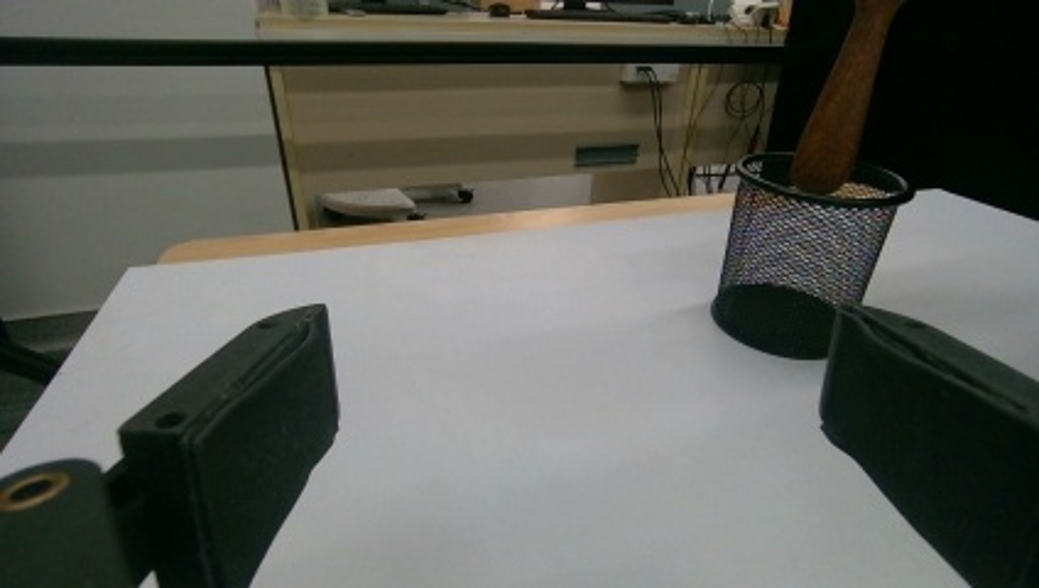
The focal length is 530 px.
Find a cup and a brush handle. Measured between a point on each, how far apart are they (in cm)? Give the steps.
Cup: pixel (807, 238), depth ≈ 27.4 cm
Brush handle: pixel (827, 148), depth ≈ 30.2 cm
Offset across the image ≈ 6.1 cm
Depth offset = 30.2 − 27.4 = 2.8 cm
Total distance = √(offset across the image² + depth offset²) = √(6.1² + 2.8²) = 6.7 cm
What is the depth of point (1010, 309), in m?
0.363
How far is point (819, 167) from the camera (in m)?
0.307
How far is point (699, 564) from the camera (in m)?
0.189
